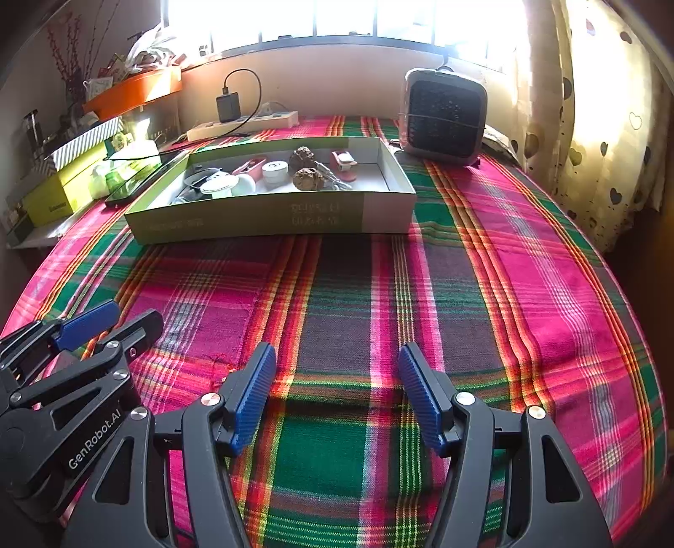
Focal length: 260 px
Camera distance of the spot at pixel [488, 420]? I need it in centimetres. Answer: Around 6.0 centimetres.
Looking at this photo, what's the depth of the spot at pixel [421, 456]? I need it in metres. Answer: Its depth is about 0.089 metres.
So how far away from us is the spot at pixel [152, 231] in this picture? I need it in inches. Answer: The camera is 7.1 inches from the spot at pixel [152, 231].
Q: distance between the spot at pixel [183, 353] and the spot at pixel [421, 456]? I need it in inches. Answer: Roughly 5.2 inches.
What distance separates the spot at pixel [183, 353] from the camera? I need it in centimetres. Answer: The camera is 12.4 centimetres from the spot at pixel [183, 353].
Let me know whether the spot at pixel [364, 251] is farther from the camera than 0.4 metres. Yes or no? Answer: No.
